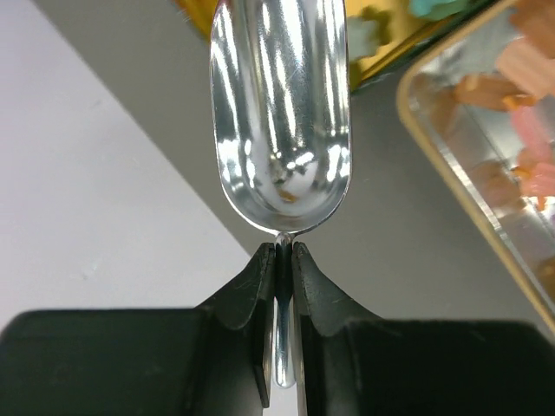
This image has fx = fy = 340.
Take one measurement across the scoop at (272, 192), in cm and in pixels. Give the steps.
Real size ~ 4.7 cm
Edge pixels: (226, 194), (346, 190)
Size in the image = sqrt((346 - 226)**2 + (194 - 190)**2) = 120 px
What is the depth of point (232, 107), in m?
0.126
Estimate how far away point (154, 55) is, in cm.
33.7
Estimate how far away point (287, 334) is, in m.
0.116
